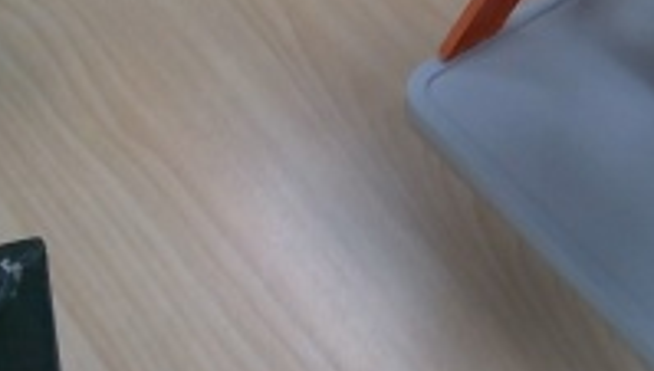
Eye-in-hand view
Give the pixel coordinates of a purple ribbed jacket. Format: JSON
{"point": null}

What depth would a depth sensor at the camera report for pixel [175, 349]? Use mm. Format: JSON
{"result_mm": 302}

Taking 840 mm as the threshold, is pixel [96, 132] beyond it from the camera? Format: JSON
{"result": false}

Find the wooden table and give the pixel. Format: JSON
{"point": [175, 159]}

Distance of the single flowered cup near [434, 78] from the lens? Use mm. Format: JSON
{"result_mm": null}

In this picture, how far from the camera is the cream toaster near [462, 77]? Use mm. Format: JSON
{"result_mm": null}

